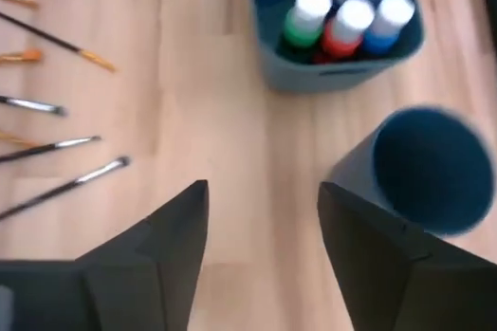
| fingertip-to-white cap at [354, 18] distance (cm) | 19.6 |
